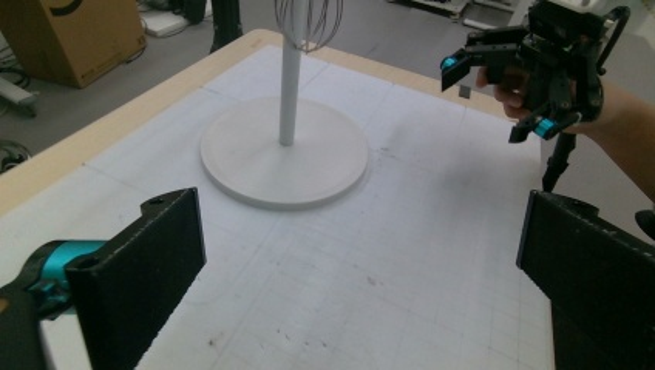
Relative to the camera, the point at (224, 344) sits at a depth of 26.1 cm.
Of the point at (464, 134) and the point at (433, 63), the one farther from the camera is the point at (433, 63).
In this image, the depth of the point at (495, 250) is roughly 35.9 cm.
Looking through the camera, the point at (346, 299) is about 29.9 cm away.
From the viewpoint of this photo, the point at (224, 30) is 131.8 cm away.
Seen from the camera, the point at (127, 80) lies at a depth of 159.0 cm.
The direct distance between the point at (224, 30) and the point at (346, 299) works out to 131.6 cm.
